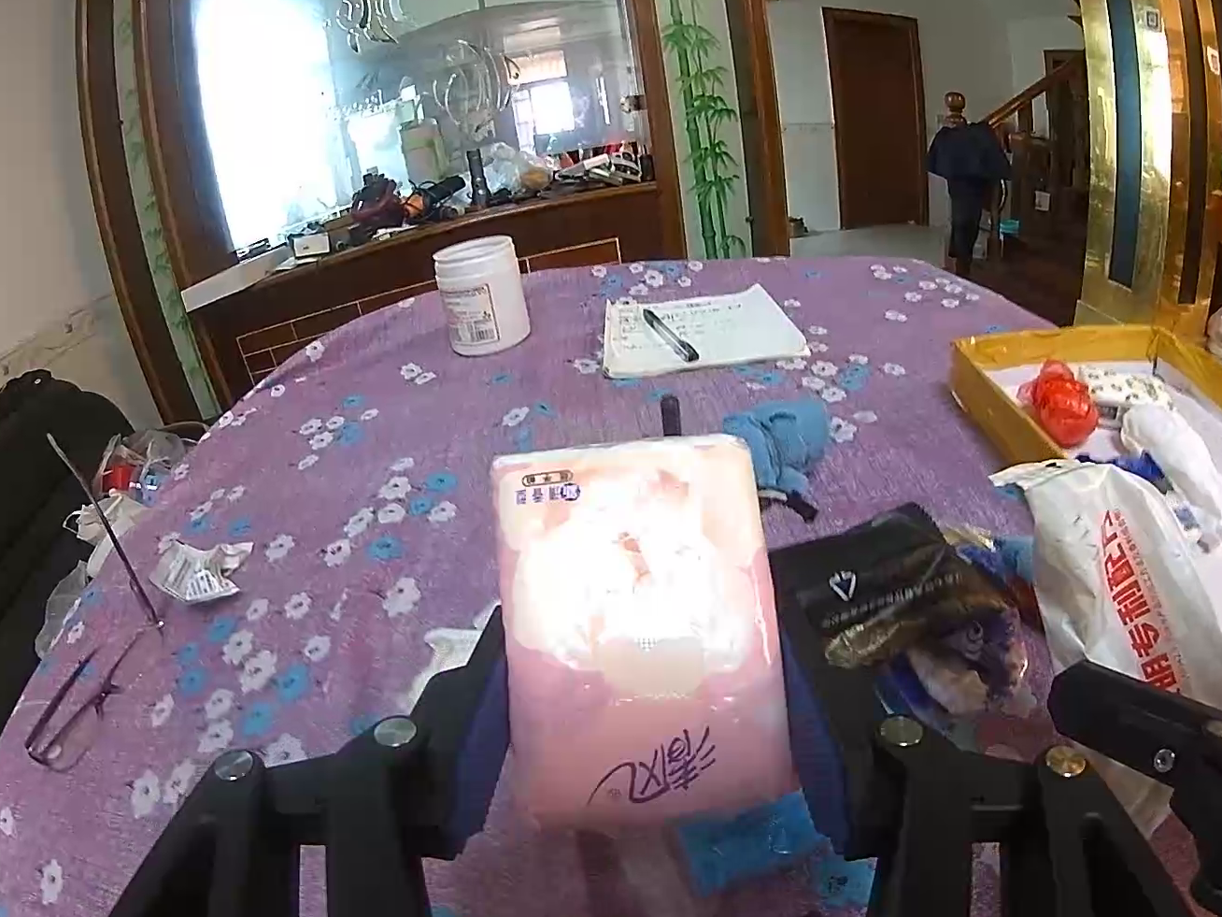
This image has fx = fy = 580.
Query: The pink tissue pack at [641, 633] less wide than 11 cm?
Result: yes
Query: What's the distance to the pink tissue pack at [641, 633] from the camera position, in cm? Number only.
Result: 10.2
